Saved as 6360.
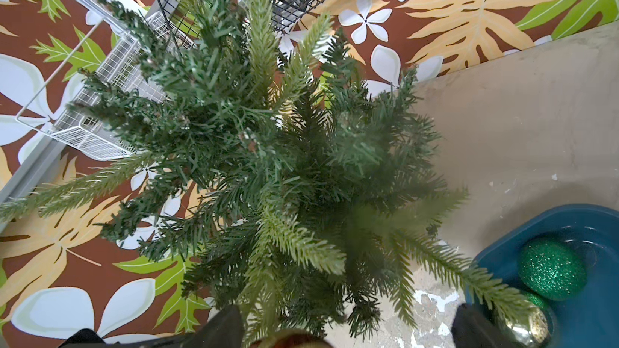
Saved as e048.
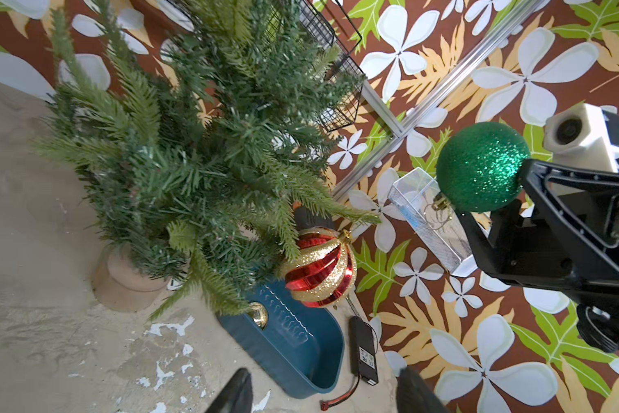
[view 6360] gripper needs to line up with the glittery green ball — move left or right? right
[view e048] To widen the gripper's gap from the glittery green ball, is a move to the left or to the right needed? left
